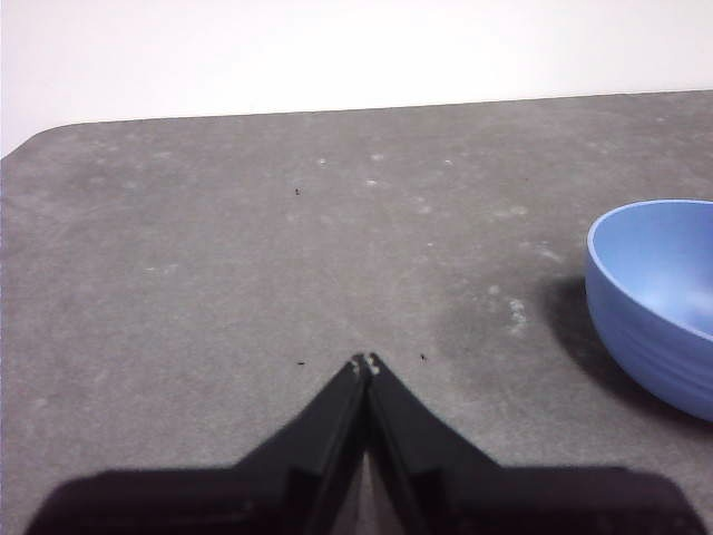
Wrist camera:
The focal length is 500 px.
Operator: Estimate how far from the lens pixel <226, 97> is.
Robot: 72.6cm.
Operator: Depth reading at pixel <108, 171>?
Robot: 56.3cm.
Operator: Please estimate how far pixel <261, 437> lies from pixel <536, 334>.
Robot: 18.0cm.
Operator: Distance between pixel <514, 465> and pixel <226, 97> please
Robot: 64.7cm.
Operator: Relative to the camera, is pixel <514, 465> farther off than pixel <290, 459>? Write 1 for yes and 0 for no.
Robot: 1
